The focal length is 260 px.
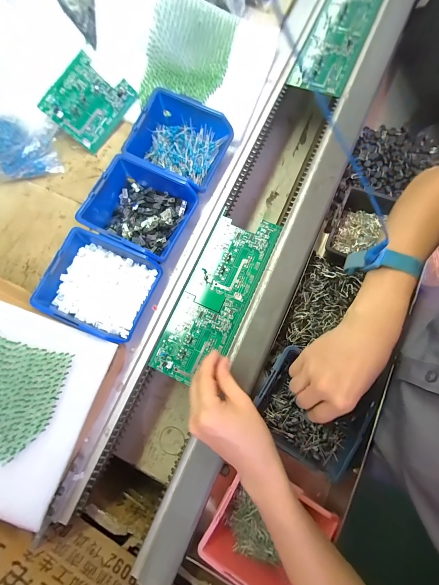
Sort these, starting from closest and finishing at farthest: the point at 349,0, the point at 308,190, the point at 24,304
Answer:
the point at 24,304 < the point at 308,190 < the point at 349,0

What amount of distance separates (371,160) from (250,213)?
219 mm

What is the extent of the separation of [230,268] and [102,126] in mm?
329

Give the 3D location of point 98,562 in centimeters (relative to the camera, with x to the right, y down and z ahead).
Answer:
(-15.2, 33.7, 32.2)

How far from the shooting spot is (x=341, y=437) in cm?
33.2

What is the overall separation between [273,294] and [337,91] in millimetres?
372

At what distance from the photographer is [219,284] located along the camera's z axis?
0.379 m

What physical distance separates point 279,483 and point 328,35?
2.289 feet

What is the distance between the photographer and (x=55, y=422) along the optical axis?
29.9 cm

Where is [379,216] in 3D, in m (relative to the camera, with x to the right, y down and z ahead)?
(0.244, -0.116, 0.392)

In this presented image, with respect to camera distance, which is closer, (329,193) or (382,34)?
(329,193)

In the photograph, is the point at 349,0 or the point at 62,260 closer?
the point at 62,260

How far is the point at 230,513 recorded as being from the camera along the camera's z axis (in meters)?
0.332

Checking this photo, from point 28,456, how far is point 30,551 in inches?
4.59

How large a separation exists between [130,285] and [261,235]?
206 millimetres

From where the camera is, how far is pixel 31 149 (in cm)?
39.4

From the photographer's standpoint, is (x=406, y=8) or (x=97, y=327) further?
(x=406, y=8)

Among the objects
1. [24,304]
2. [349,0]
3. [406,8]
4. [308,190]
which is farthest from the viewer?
[406,8]

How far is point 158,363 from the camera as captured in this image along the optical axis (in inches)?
14.25

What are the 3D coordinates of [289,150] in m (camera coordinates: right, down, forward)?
(0.145, -0.297, 0.535)

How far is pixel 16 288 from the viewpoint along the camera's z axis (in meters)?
0.352

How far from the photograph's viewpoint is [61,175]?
0.426 metres

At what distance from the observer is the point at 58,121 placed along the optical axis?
0.406m
